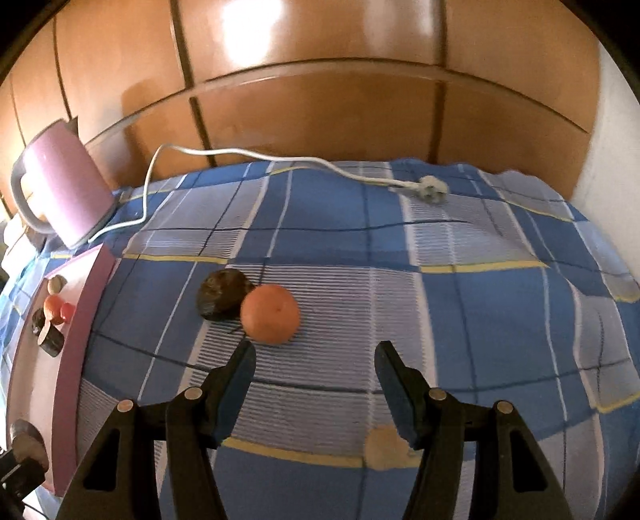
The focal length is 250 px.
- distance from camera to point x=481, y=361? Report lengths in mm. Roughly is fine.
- ~143 millimeters.
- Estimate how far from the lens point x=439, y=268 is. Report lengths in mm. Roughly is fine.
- ~199 millimeters.
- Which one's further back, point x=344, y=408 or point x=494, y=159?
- Point x=494, y=159.
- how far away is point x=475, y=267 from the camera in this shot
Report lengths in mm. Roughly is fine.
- ~186 millimeters.
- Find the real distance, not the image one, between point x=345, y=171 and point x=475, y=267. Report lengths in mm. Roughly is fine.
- ~221 millimeters.
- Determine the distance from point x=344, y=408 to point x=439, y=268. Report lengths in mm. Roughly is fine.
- ~143 millimeters.
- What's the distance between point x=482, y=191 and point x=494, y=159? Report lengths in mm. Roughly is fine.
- ~110 millimeters.
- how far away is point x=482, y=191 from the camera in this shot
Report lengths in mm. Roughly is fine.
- ~277 millimeters.
